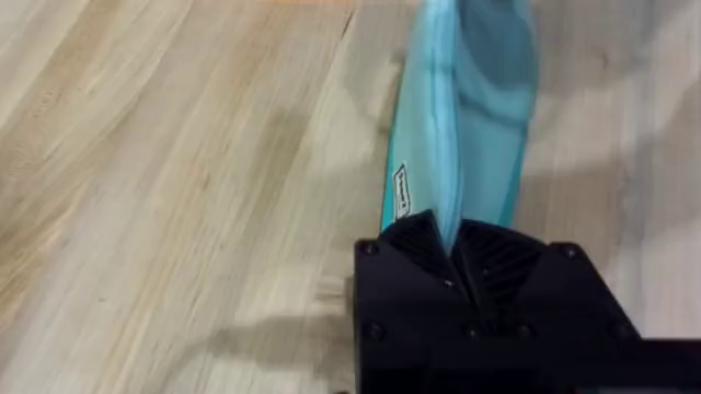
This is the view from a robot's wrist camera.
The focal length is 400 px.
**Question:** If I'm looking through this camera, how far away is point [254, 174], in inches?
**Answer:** Roughly 11.5 in.

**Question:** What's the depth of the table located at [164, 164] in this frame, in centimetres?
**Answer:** The camera is 29.8 cm from the table located at [164, 164].

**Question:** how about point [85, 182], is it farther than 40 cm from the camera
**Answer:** nope

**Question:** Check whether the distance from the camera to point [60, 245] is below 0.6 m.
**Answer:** yep

